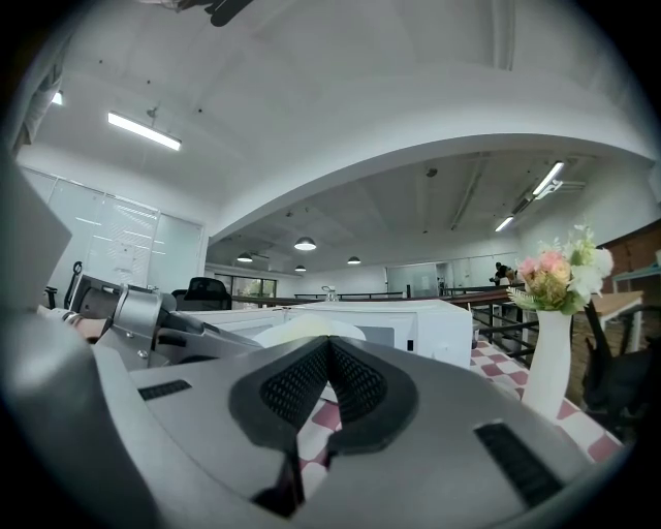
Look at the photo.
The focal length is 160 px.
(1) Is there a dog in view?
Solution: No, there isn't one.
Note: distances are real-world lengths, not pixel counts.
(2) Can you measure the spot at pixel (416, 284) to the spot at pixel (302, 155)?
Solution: ~5.26 m
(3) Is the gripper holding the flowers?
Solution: No, the flowers are in a white vase off to the right, away from the jaws.
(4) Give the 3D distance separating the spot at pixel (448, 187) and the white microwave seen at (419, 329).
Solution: ~4.34 m
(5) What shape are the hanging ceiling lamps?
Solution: The hanging lamps are round and dome-shaped.
